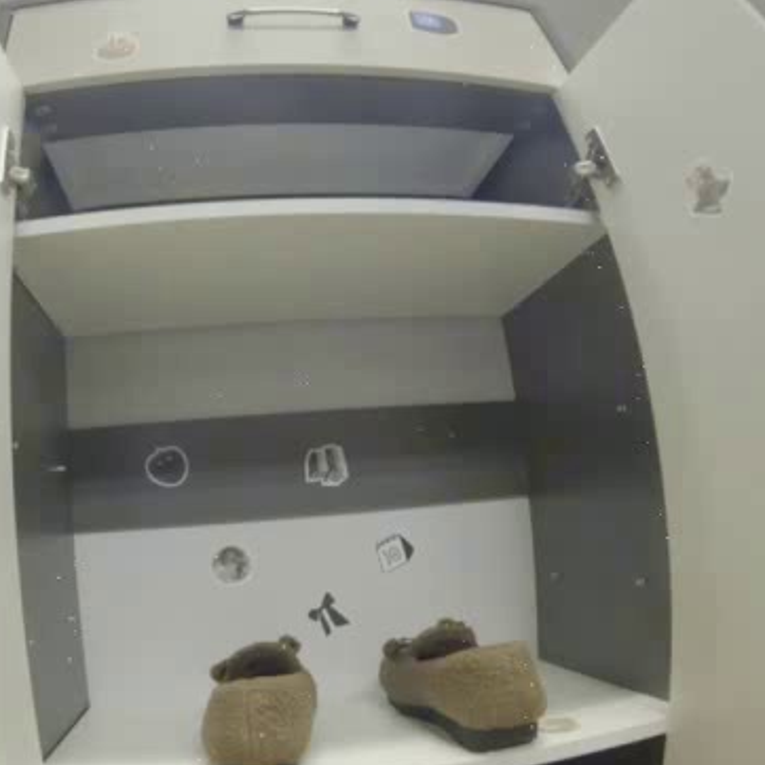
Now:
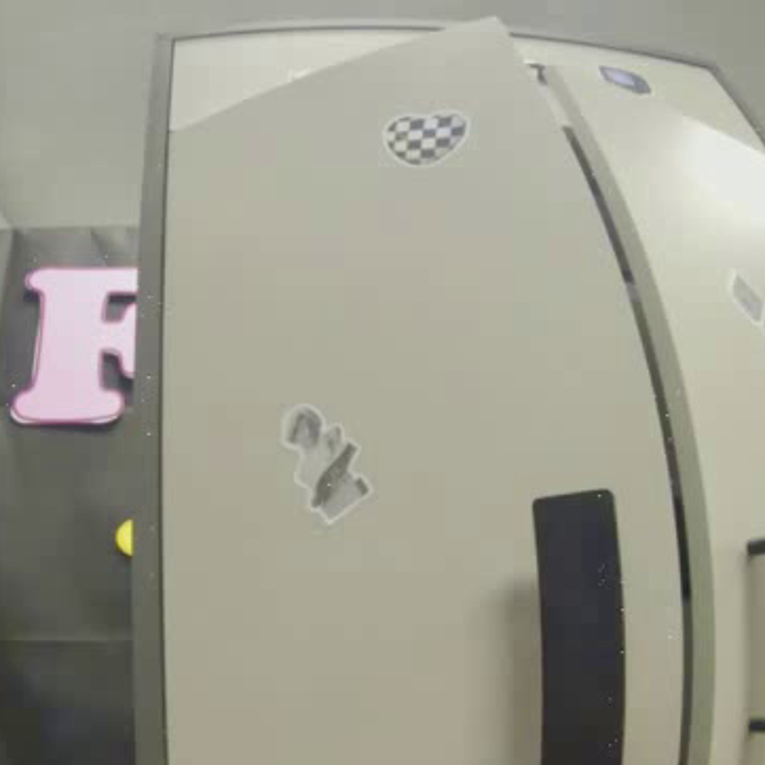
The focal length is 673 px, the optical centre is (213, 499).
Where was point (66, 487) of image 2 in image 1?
out of view
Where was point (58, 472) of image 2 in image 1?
out of view
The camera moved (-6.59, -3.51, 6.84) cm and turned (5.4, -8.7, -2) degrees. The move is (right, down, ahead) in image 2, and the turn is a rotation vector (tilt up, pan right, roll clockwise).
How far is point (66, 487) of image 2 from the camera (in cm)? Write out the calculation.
Same point in image 1: out of view, so can't triangulate
Depth by eye: about 91.8 cm
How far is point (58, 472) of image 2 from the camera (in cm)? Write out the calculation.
Same point in image 1: out of view, so can't triangulate
Depth by eye: about 92.3 cm
